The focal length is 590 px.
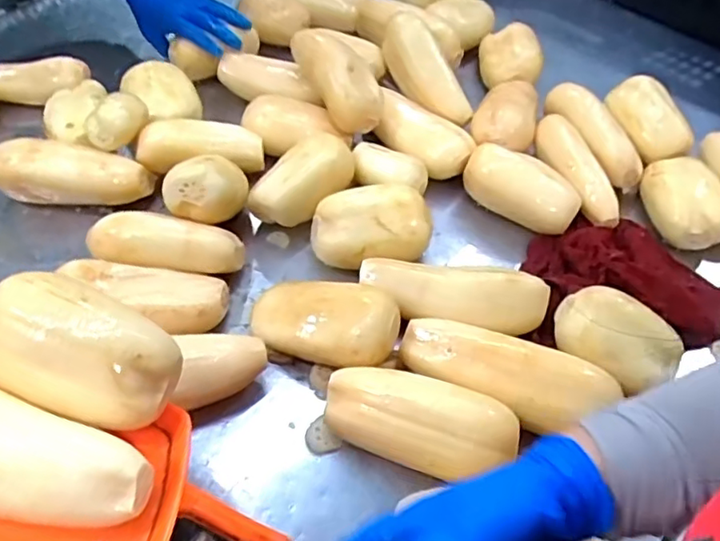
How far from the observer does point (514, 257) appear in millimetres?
673

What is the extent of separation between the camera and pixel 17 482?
1.081 ft

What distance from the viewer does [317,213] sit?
0.620 metres

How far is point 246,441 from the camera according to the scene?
52.9 centimetres

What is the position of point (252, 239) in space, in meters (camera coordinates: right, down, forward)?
(-0.119, -0.034, 0.657)

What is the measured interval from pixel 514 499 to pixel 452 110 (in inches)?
21.03

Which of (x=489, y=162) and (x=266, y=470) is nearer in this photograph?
(x=266, y=470)

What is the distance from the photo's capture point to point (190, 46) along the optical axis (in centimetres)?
76.8

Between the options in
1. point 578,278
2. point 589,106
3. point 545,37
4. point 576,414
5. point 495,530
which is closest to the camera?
point 495,530

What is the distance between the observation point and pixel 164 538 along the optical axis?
14.84 inches

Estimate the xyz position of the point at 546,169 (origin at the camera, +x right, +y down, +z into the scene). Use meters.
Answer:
(0.212, -0.115, 0.675)

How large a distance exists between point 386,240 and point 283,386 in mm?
178

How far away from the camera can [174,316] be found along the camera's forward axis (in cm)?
54.4

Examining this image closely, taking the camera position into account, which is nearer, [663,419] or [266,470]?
[663,419]

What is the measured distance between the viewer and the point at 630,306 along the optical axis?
550 mm

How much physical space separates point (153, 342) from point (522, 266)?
0.424m

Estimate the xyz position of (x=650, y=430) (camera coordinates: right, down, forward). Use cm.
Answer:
(17.0, 9.4, 34.8)

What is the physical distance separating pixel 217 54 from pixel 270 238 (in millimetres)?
282

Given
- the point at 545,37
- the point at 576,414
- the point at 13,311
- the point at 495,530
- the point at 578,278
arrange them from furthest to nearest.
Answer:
the point at 545,37, the point at 578,278, the point at 576,414, the point at 13,311, the point at 495,530

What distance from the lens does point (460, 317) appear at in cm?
56.6

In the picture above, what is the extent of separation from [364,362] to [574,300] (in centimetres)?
21.1

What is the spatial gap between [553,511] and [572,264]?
359 mm
